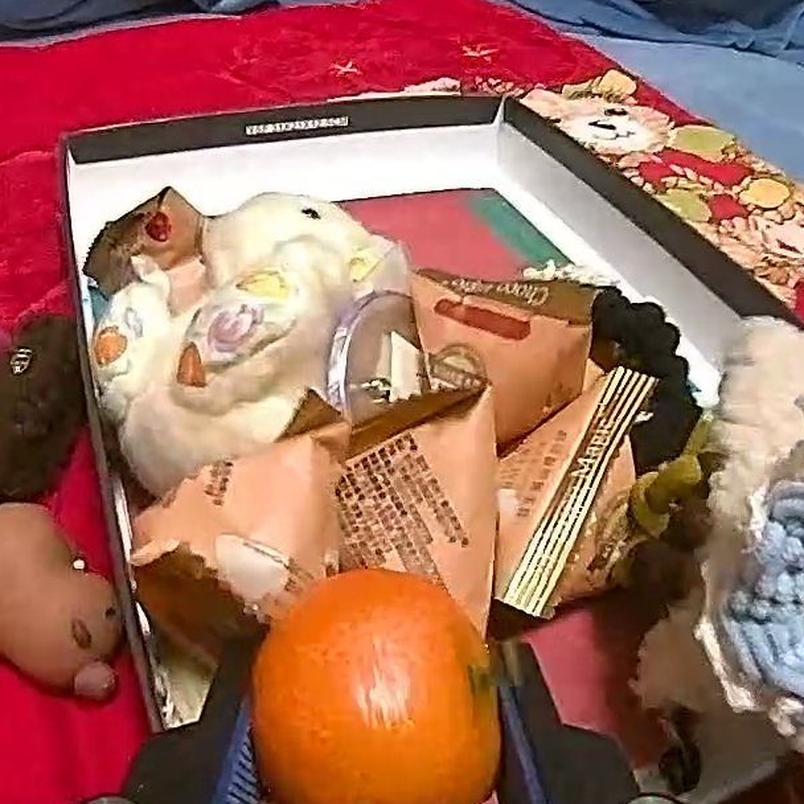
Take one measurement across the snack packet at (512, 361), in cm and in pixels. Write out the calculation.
Real size ≈ 3.7 cm
Edge pixels: (424, 355), (585, 367)
Apparent size = √((585 - 424)² + (367 - 355)²) = 161 px
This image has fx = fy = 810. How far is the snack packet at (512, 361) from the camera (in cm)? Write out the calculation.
Distance from the camera = focal length × real size / apparent size = 810 × 3.7 / 161 = 18.6 cm
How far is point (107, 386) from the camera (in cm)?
17.4
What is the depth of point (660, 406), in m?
0.177
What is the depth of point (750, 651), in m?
0.115
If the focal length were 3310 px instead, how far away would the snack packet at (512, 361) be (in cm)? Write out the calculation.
Distance from the camera = focal length × real size / apparent size = 3310 × 3.7 / 161 = 76.1 cm
